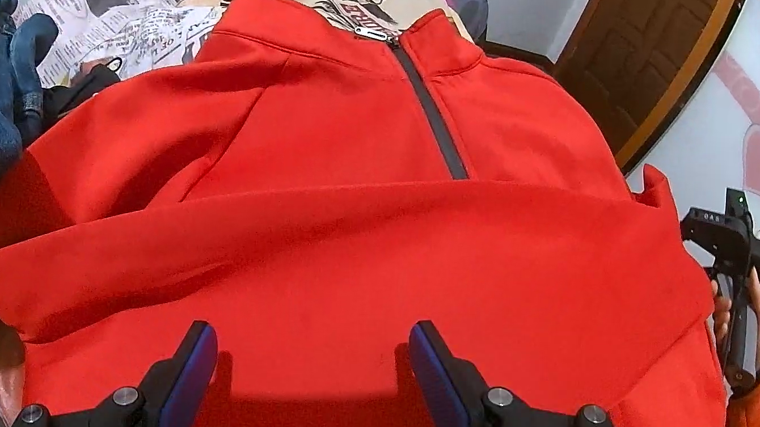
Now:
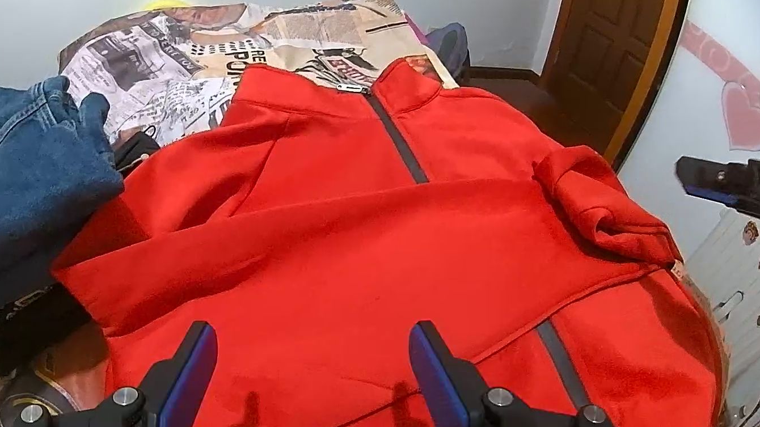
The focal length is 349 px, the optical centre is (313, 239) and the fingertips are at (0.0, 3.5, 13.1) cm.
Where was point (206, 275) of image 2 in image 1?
[144, 284]
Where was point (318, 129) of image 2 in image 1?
[325, 80]
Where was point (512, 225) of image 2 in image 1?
[570, 257]
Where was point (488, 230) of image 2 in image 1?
[544, 261]
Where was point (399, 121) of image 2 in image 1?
[433, 86]
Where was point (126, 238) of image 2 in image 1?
[34, 224]
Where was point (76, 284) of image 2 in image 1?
out of view
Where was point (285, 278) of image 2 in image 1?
[263, 294]
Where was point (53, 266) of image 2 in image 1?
out of view
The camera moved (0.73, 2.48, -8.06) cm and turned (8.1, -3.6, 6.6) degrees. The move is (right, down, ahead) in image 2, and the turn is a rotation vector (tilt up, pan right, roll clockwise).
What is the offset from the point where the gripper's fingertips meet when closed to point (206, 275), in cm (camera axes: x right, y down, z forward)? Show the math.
In image 1: (144, 284)
Lens distortion: large, but it has little effect on this depth
Corrected for the turn = (144, 284) rotated by (-8.1, 3.6, -6.6) degrees = (174, 352)
Shift in y = 352 − 275 = 77 px
Pixels from centre = 352 − 239 = 113 px
Depth = (focal length × move down − pixels from centre × move ahead) ÷ shift = (349 × 2.48 − 113 × (-8.06)) ÷ 77 = (865.52 − (-910.78)) ÷ 77 = 1776.3 ÷ 77 = 23.1 cm
Right of the camera ≈ -7.4 cm
Down from the camera ≈ 2.5 cm
Offset = (right, down, depth) − fingertips = (-7.4, 2.5, 23.1) − (0.0, 3.5, 13.1) = (-7.4, -1.0, 10.0) cm
Between the fingers? no
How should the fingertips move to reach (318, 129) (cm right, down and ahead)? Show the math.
In image 1: (325, 80)
Lens distortion: small
Corrected for the turn = (325, 80) rotated by (-8.1, 3.6, -6.6) degrees = (331, 134)
Shift in x = 331 − 318 = 13 px
Pixels from centre = 331 − 313 = 18 px
Depth = (focal length × move right − pixels from centre × move ahead) ÷ shift = (349 × 0.73 − 18 × (-8.06)) ÷ 13 = (254.77 − (-145.08)) ÷ 13 = 399.85 ÷ 13 = 30.8 cm
Right of the camera ≈ 0.5 cm
Down from the camera ≈ -10.1 cm
Offset = (right, down, depth) − fingertips = (0.5, -10.1, 30.8) − (0.0, 3.5, 13.1) = (0.5, -13.6, 17.7) cm
Between the fingers? no
